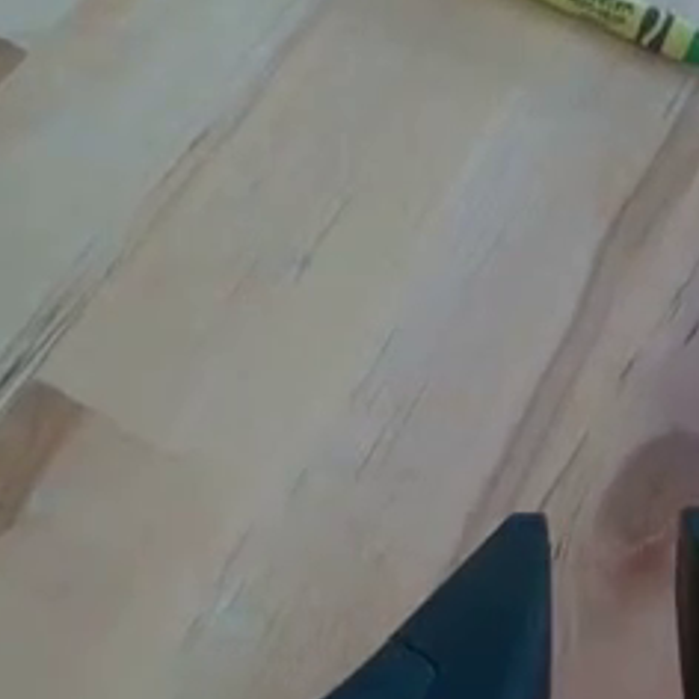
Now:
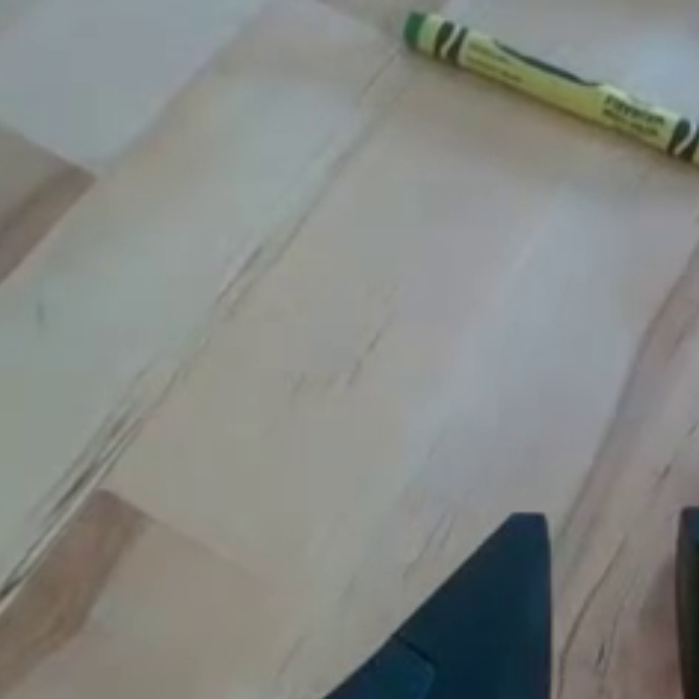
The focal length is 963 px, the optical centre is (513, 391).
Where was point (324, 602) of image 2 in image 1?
[272, 498]
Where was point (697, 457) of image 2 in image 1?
[661, 353]
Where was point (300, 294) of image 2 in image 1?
[247, 180]
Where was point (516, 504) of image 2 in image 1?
[473, 400]
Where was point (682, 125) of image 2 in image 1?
[651, 14]
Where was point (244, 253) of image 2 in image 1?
[187, 136]
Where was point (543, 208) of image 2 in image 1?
[505, 97]
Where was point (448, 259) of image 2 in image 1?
[405, 147]
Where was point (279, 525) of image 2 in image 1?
[225, 419]
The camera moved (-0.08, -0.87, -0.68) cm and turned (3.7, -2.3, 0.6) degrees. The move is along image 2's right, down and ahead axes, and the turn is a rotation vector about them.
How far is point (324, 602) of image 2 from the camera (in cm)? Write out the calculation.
Same point in image 1: (272, 498)
Lens distortion: small
With the camera's turn undone = (272, 498) rotated by (-3.7, 2.3, -0.6) degrees = (312, 563)
Disparity in y = 563 - 602 = -39 px
Pixels from centre = 563 - 391 = 172 px
Depth = (focal length * move down - pixels from centre * move ahead) / disparity = (963 * (-0.87) - 172 * (-0.68)) / (-39) = (-837.81 - (-116.96)) / (-39) = -720.85 / (-39) = 18.5 cm
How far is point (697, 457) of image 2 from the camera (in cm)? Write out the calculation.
Same point in image 1: (661, 353)
Lens distortion: small
With the camera's turn undone = (661, 353) rotated by (-3.7, 2.3, -0.6) degrees = (701, 413)
Disparity in y = 413 - 457 = -44 px
Pixels from centre = 413 - 391 = 22 px
Depth = (focal length * move down - pixels from centre * move ahead) / disparity = (963 * (-0.87) - 22 * (-0.68)) / (-44) = (-837.81 - (-14.96)) / (-44) = -822.85 / (-44) = 18.7 cm
